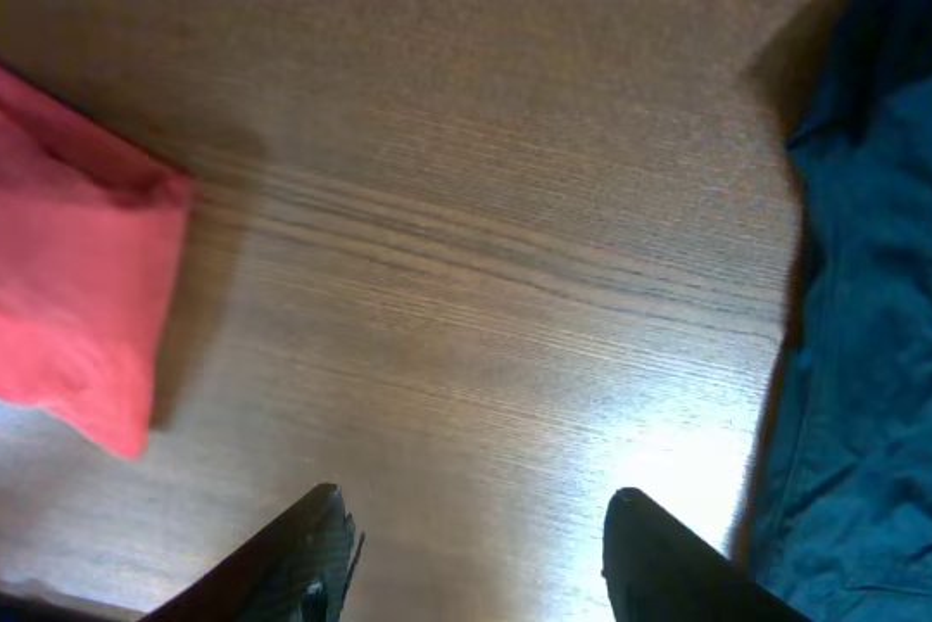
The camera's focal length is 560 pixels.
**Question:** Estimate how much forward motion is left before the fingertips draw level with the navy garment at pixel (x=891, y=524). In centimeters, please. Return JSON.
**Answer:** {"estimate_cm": 14.0}

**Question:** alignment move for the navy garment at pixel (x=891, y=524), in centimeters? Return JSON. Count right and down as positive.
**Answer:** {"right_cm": 21.0, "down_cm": 14.5}

